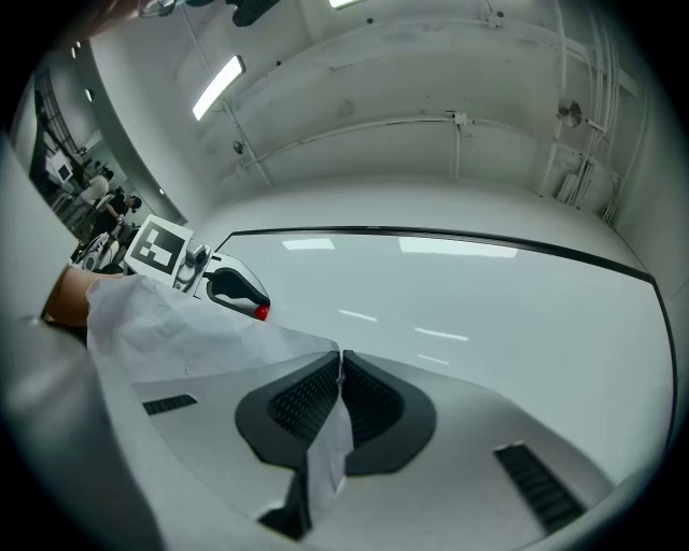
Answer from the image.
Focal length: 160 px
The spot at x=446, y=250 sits 20.1 cm from the camera.
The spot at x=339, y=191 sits 141.7 cm from the camera.
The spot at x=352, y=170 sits 150.8 cm from the camera.
